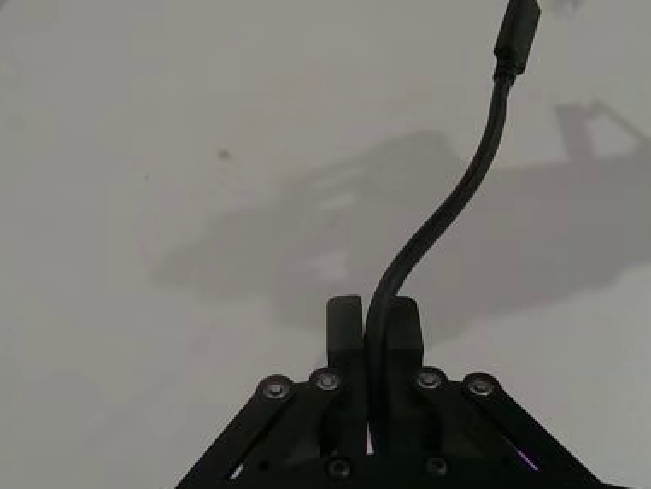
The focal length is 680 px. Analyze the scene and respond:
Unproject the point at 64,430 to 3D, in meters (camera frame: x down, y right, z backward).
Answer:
(0.074, -0.104, -0.267)

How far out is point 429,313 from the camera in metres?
0.26

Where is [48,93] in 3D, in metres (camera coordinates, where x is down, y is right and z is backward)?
(-0.079, -0.145, -0.359)

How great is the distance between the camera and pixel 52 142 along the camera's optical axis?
341 mm

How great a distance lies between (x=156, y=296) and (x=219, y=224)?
0.04 metres

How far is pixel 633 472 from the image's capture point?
0.721ft

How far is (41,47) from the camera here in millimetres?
379

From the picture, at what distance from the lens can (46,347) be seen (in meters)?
0.28

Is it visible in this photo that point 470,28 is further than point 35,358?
Yes

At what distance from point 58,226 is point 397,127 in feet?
0.53

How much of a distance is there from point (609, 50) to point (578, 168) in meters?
0.07

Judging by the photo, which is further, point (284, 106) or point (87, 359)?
point (284, 106)

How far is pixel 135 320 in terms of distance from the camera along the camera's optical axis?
283 mm

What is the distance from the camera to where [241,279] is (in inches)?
11.15

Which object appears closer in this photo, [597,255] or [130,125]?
[597,255]

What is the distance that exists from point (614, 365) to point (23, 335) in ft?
0.79

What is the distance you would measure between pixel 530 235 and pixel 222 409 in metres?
0.14

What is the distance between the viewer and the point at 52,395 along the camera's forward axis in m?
0.27

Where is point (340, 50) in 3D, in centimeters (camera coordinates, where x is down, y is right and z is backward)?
(-9.5, 0.8, -33.5)

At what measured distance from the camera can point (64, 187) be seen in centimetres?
32.5

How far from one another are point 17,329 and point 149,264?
0.06 metres
